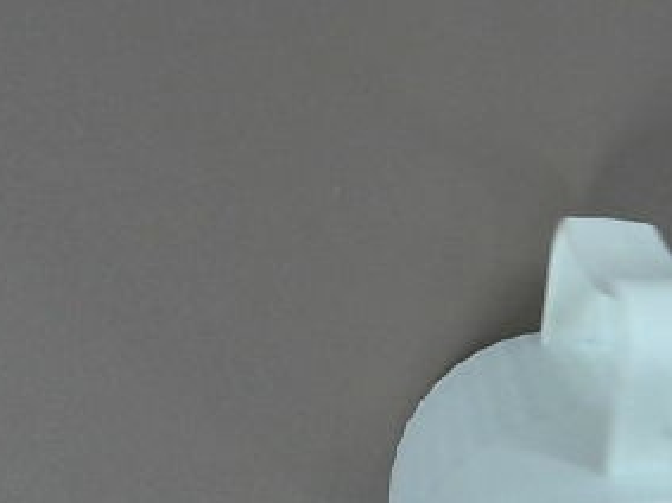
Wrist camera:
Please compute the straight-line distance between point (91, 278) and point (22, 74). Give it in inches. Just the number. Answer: 1.8
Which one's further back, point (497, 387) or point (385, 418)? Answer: point (385, 418)
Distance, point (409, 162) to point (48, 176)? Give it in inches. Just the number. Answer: 3.0
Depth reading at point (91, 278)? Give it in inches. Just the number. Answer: 9.7
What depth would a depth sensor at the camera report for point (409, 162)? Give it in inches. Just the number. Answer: 9.3
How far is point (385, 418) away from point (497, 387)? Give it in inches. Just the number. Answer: 1.6
